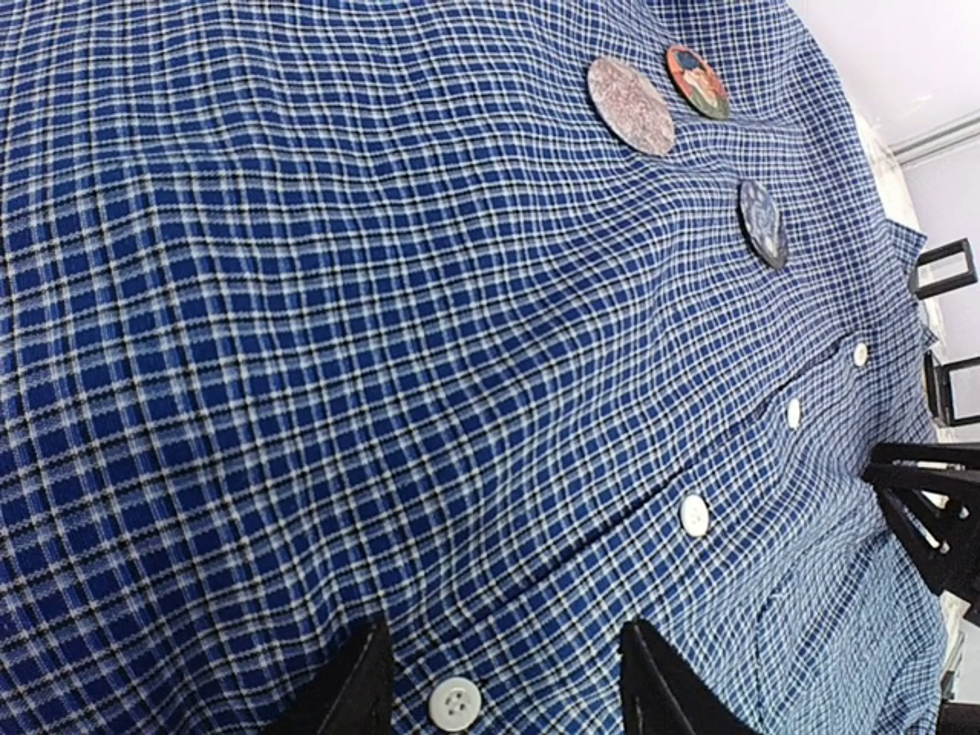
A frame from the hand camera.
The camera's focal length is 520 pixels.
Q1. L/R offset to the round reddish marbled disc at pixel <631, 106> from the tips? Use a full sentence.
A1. The arm's lateral step to align the jaws with the round reddish marbled disc at pixel <631, 106> is 4.8 cm right.

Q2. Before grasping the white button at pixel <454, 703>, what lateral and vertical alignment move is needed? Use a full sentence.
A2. To aim the arm at the white button at pixel <454, 703>, jog it 1.1 cm left and 1.7 cm down.

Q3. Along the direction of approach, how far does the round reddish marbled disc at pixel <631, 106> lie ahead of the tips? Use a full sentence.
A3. The forward distance from the fingertips along the tool axis to the round reddish marbled disc at pixel <631, 106> is 13.4 cm.

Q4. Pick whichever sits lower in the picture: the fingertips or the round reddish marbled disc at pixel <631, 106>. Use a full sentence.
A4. The fingertips are lower in the picture.

